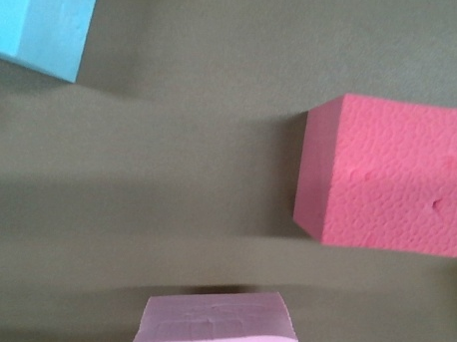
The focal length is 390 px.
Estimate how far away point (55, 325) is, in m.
0.214
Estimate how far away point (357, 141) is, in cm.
14.7
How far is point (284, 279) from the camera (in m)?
0.217
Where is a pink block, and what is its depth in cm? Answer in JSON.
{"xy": [389, 171], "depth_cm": 15.0}
